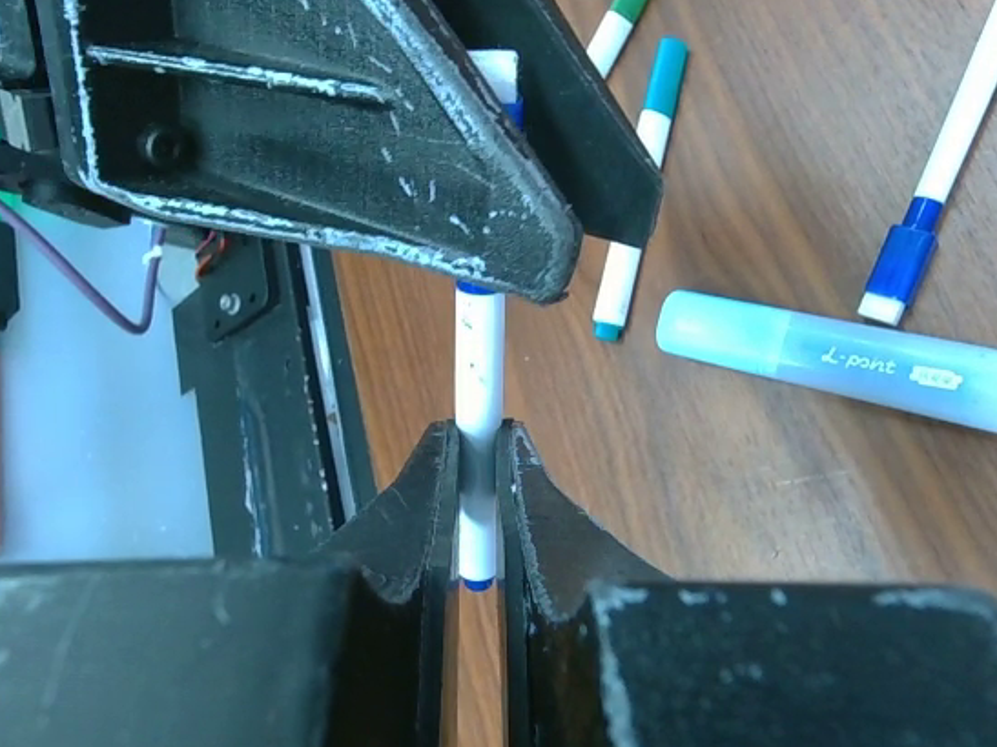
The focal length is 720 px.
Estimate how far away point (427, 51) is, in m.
0.096
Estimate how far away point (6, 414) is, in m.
0.689
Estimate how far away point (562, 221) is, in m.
0.098
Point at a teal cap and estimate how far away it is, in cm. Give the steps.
Location: (668, 68)
Edge pixels: (658, 111), (675, 38)
Apparent size = sqrt((675 - 658)^2 + (111 - 38)^2) = 75 px
Actual size ≈ 3.0 cm
Depth = focal length * actual size / apparent size = 720 * 3.0 / 75 = 28.8 cm
